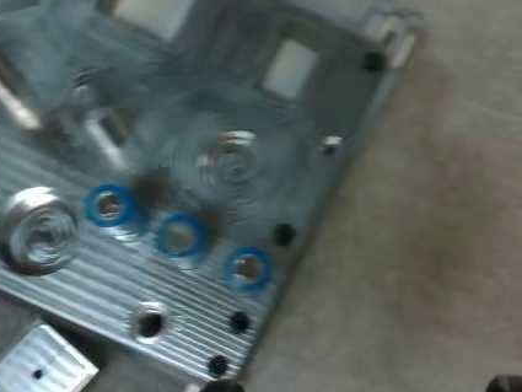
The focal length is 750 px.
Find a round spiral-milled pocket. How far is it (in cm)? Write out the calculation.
Location: (36, 234)
Edge pixels: (37, 188), (37, 274)
Apparent size = 274 - 188 = 86 px
Physical size ≈ 3.9 cm
Depth = focal length × physical size / apparent size = 750 × 3.9 / 86 = 34.0 cm
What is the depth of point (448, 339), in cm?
41.0
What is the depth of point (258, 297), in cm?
34.6
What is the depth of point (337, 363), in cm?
40.3
